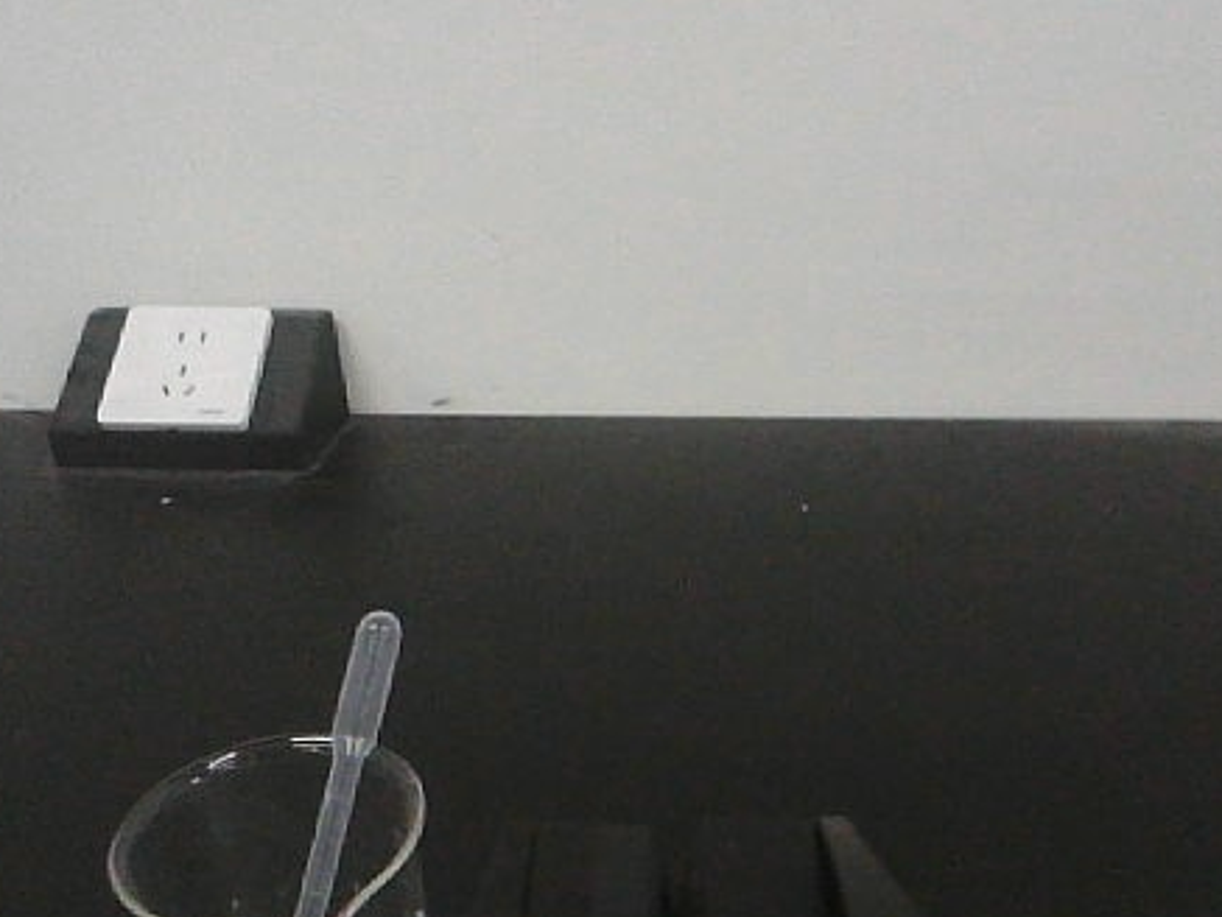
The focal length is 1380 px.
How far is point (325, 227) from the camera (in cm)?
81.1
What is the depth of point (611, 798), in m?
0.516
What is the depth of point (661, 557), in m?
0.688
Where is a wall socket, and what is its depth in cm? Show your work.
Position in the image: (185, 370)
Endpoints: (111, 366), (262, 370)
Apparent size = sqrt((262 - 111)^2 + (370 - 366)^2) = 151 px
Real size: about 8.7 cm
Distance from the camera = focal length * real size / apparent size = 1380 * 8.7 / 151 = 79.5 cm
